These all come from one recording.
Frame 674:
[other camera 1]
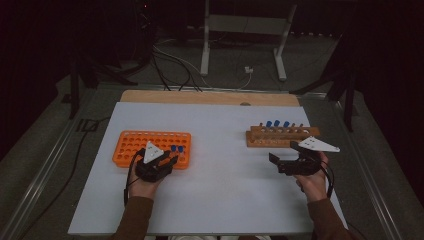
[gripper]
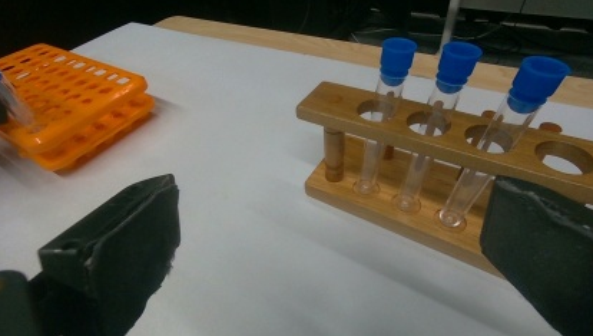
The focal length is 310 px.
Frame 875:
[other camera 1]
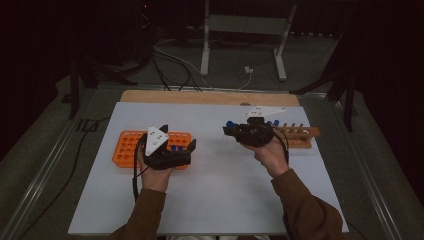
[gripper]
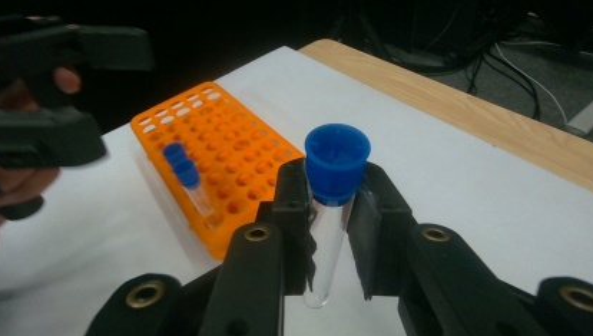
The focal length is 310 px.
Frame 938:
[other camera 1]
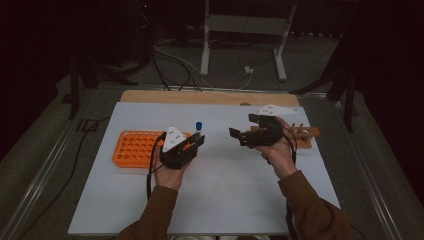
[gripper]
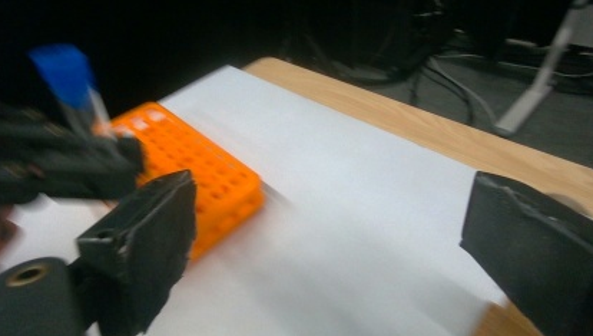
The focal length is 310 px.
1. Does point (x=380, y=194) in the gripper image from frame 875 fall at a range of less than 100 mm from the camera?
yes
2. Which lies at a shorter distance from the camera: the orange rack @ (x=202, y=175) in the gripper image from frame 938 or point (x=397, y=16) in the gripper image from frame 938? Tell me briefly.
Pretty sure it's the orange rack @ (x=202, y=175) in the gripper image from frame 938.
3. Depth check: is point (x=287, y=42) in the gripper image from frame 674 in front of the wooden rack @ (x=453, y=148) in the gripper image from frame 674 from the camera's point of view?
no
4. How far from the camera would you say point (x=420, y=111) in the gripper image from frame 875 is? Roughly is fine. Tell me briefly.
It's about 403 mm away.
